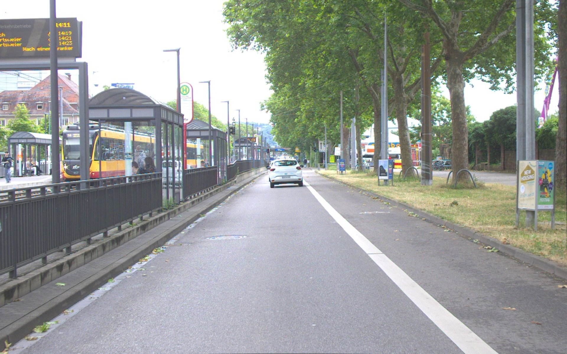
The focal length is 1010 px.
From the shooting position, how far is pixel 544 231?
57.5 feet

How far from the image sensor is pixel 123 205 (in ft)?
57.3

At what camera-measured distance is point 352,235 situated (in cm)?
1881

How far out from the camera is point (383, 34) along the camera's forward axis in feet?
172

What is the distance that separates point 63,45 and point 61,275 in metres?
3.47

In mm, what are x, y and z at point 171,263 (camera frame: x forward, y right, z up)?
(15061, -1646, -1338)

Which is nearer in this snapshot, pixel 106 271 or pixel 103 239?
pixel 106 271

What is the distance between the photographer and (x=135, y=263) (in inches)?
574

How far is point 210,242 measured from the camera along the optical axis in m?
18.7

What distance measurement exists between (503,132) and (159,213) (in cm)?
5531

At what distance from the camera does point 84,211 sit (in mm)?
14191

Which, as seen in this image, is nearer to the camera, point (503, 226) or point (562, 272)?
point (562, 272)

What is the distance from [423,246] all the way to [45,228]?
268 inches

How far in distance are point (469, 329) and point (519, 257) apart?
5.83m

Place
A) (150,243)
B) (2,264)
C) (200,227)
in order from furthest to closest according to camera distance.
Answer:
(200,227), (150,243), (2,264)

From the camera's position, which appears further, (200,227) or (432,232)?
(200,227)

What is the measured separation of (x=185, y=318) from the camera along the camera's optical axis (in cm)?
980

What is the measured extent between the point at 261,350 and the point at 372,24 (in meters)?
45.3

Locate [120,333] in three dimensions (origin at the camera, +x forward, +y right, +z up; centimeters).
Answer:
(895, -143, -141)

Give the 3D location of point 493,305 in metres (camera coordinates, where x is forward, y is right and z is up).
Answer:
(10.06, 2.11, -1.31)

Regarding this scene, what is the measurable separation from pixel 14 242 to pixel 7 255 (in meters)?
0.40

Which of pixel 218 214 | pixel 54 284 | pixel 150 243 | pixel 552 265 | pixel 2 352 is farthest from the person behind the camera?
pixel 218 214

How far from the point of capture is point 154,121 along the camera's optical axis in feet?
93.1
